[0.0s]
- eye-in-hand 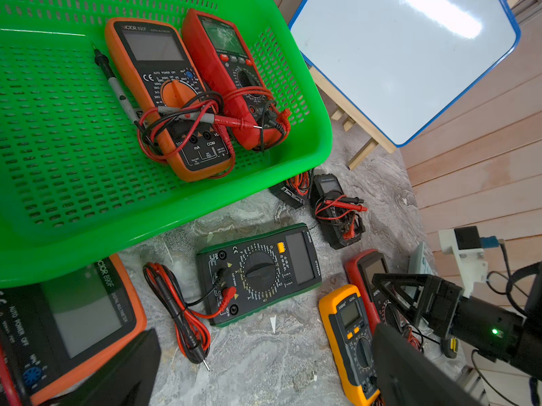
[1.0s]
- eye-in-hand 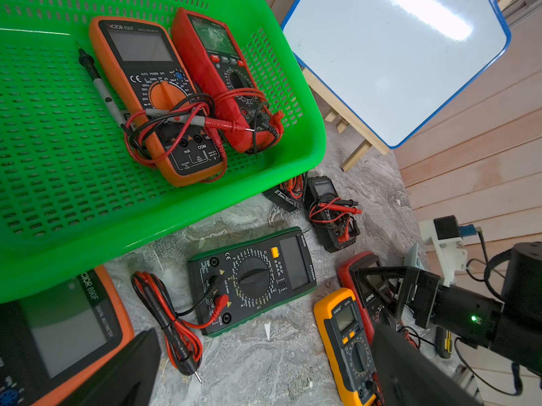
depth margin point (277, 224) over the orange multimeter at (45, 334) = 19.4 centimetres
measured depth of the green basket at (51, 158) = 20.0 centimetres
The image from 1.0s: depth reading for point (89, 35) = 22.3 centimetres
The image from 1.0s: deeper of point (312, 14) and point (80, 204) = Point (312, 14)
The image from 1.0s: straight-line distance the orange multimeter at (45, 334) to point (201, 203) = 12.4 centimetres
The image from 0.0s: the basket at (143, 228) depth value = 14.3 centimetres
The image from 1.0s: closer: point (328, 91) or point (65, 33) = Point (65, 33)
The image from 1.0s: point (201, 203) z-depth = 17.0 centimetres
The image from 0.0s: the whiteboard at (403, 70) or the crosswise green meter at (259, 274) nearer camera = The crosswise green meter
